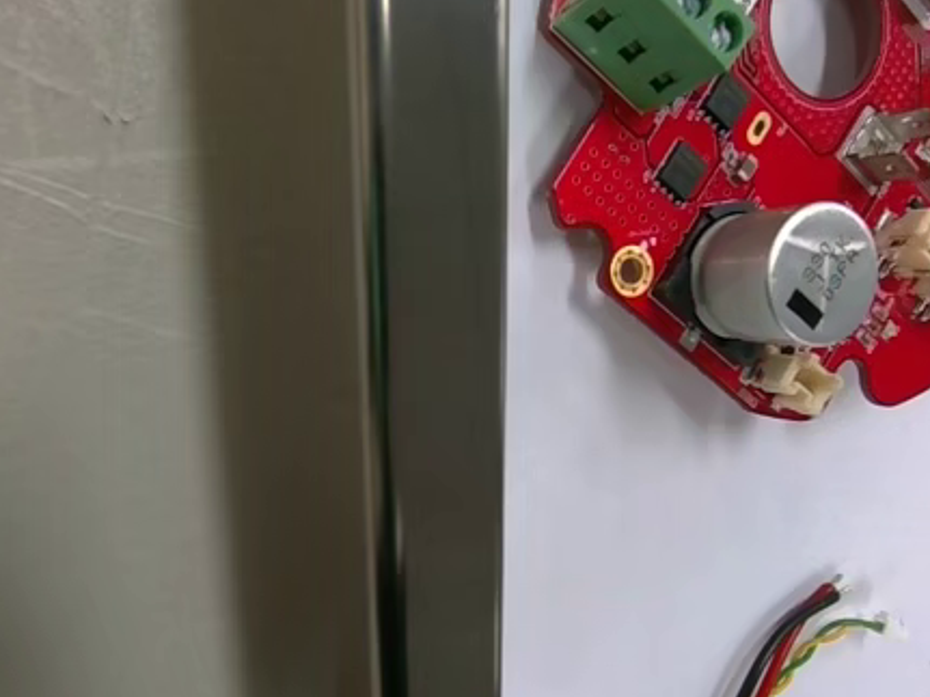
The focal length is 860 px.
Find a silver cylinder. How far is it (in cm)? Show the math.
Position in the image: (823, 270)
Edges: (693, 275), (877, 275)
Span in pixels = 877 - 693 = 184 px
True span ≈ 2.0 cm
Distance from the camera = focal length * true span / span in pixels = 860 * 2.0 / 184 = 9.3 cm
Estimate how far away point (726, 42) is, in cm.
8.8
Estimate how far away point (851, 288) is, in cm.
9.3
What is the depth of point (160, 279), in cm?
8.6
